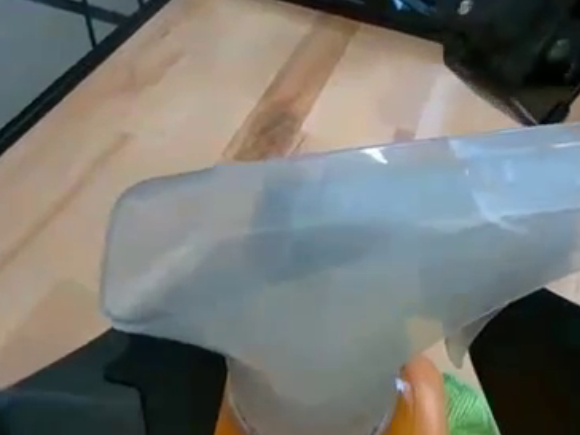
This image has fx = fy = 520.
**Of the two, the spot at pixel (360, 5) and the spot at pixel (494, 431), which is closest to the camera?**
spot at pixel (494, 431)

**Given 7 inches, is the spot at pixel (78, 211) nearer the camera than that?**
No.

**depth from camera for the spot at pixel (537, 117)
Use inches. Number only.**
7.0

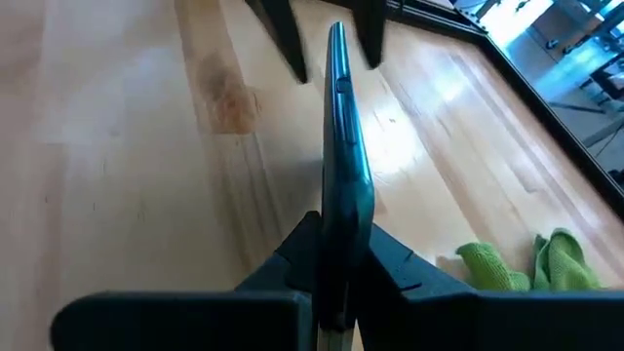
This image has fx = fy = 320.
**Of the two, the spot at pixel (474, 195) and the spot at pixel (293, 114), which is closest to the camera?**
spot at pixel (293, 114)

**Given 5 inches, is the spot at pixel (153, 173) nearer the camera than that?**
No.

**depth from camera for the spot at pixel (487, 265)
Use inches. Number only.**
9.4

